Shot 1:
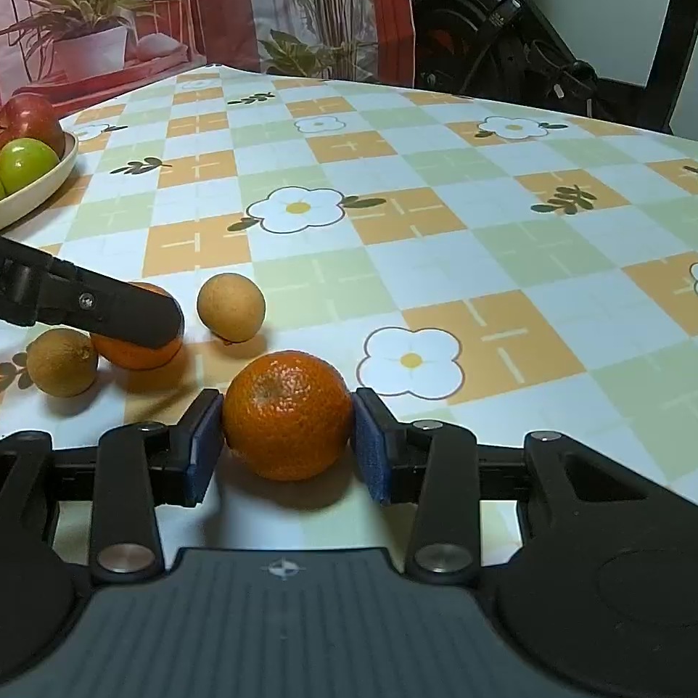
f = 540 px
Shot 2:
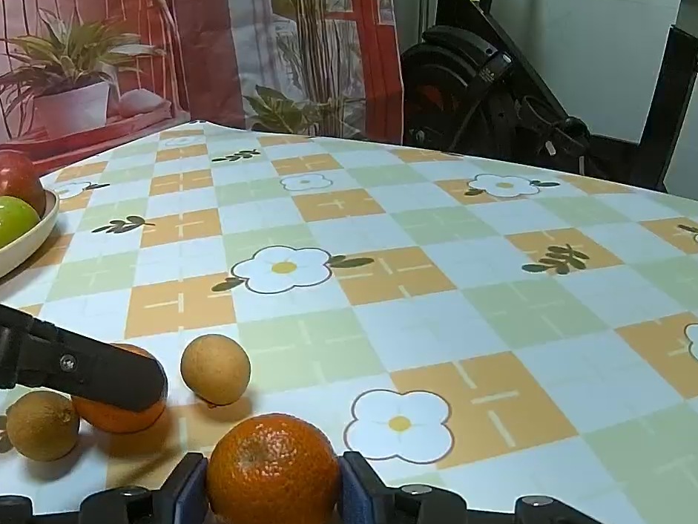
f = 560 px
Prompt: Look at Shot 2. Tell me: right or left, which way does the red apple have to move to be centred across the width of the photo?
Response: Right

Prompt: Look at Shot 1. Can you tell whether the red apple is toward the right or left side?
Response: Left

